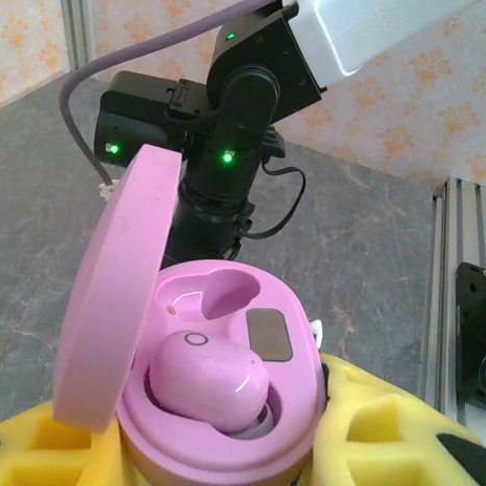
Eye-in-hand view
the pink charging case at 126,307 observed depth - 5 cm.
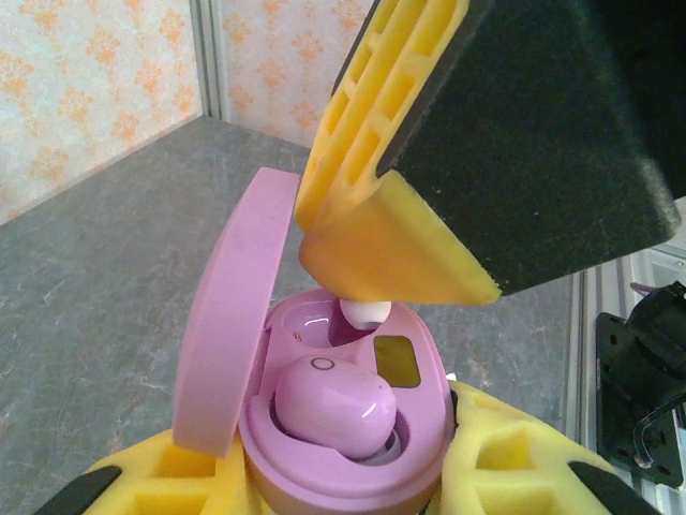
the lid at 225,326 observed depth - 5 cm.
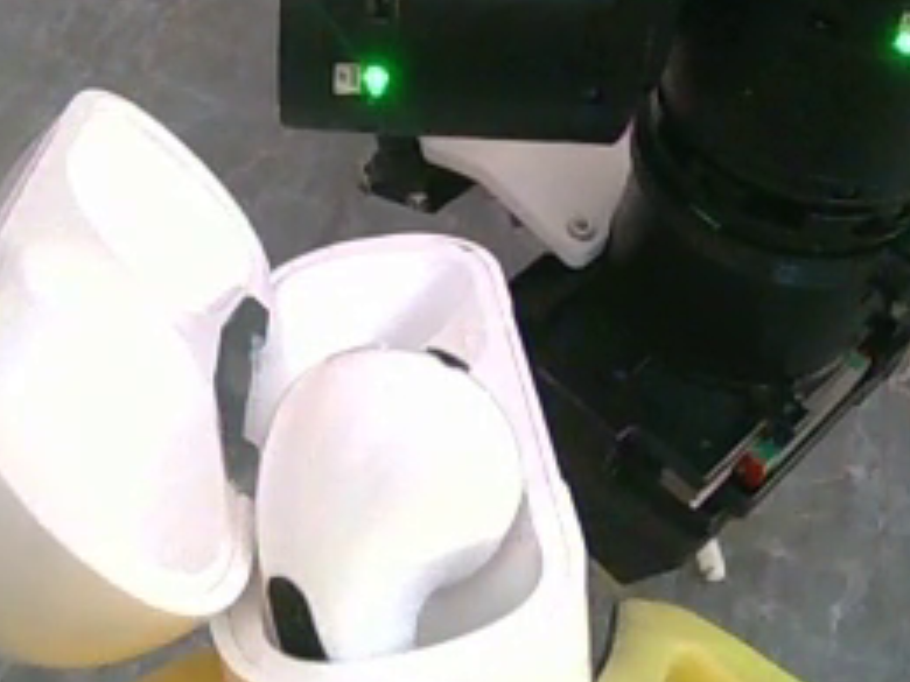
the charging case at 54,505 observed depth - 7 cm.
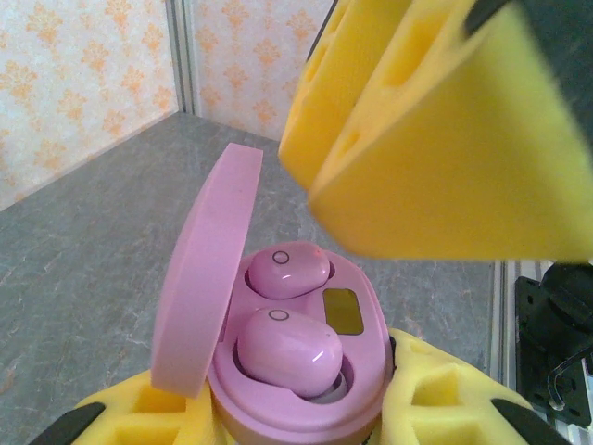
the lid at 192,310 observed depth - 5 cm.
